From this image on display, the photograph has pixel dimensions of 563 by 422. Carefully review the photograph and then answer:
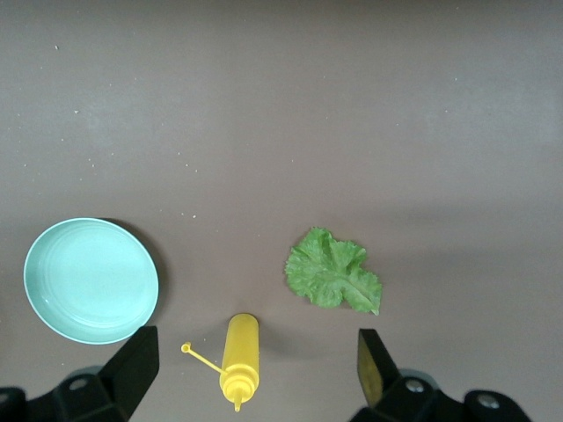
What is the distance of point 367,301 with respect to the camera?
52.9cm

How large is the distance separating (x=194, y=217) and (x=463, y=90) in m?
0.435

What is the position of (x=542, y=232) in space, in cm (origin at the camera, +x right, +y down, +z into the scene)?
(40.3, 3.1, 52.5)

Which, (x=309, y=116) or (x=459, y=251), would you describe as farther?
(x=459, y=251)

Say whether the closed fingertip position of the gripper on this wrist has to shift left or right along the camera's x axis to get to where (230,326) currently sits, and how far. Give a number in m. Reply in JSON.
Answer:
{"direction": "left", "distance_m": 0.071}

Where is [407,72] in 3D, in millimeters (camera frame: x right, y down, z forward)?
(177, -200, 483)

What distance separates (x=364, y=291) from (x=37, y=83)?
0.568 metres

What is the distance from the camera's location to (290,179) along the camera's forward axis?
0.507 meters

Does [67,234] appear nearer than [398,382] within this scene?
No

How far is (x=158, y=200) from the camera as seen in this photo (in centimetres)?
50.9

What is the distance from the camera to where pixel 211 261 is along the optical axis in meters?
0.527

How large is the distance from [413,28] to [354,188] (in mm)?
238

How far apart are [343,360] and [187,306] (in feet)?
0.882

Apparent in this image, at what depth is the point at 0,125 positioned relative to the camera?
0.488 meters

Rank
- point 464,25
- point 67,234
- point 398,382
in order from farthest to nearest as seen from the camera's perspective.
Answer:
1. point 67,234
2. point 464,25
3. point 398,382

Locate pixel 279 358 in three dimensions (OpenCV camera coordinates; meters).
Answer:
(-0.007, 0.240, 0.557)

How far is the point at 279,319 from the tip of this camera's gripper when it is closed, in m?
0.398

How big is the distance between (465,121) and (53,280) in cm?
66.7

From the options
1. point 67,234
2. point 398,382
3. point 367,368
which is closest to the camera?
point 398,382

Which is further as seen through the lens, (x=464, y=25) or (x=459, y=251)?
(x=459, y=251)

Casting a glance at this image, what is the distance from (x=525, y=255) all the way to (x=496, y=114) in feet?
0.739

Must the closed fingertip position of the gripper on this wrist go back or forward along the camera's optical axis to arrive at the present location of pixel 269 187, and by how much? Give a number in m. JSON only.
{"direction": "forward", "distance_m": 0.344}

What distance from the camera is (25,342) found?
0.546 m

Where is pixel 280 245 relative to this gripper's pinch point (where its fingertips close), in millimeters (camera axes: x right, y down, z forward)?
(5, -9, 360)

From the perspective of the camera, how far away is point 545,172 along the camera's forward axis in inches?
20.05

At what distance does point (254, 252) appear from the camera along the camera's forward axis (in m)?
0.526

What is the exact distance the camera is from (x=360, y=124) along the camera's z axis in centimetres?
49.4
